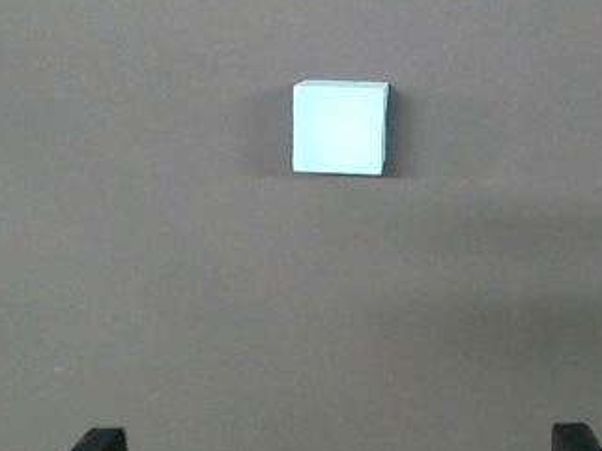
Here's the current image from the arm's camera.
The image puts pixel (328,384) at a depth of 24 inches.
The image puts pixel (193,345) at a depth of 24 inches.
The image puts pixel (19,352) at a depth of 25 inches.
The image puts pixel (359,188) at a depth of 22 inches.
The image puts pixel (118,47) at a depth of 22 inches.
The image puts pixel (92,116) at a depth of 23 inches.
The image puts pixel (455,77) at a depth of 21 inches.
